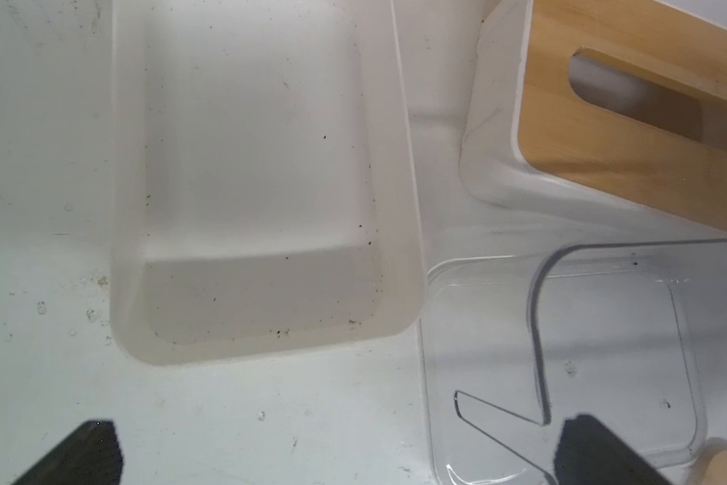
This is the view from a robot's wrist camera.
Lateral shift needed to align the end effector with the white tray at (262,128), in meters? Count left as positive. 0.043
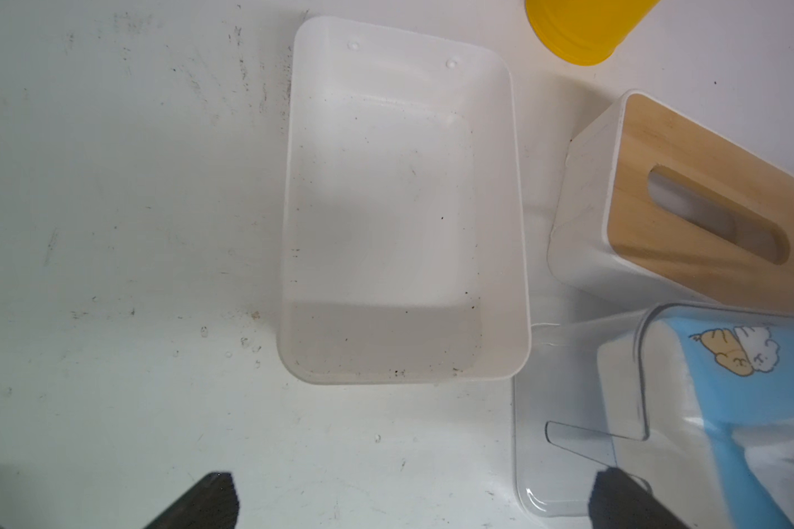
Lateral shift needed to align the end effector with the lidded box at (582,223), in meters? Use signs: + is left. -0.108
